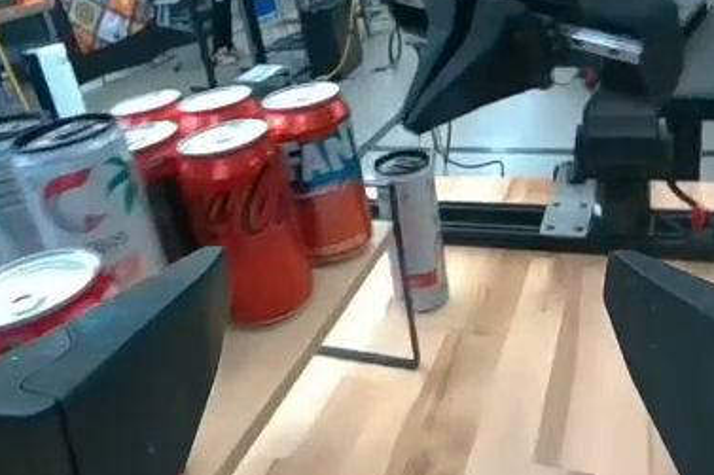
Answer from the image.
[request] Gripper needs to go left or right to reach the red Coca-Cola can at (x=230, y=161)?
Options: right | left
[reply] left
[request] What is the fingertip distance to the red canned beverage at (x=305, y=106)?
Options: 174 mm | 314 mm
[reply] 314 mm
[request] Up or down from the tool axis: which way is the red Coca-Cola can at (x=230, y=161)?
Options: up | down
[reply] down
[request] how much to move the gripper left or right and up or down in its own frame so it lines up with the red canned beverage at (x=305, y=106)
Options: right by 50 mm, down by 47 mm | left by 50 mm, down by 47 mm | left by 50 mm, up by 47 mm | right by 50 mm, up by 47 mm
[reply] left by 50 mm, down by 47 mm
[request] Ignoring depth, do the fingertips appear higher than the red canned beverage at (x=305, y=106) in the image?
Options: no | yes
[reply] no
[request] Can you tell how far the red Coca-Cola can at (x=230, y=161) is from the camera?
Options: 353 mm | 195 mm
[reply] 353 mm
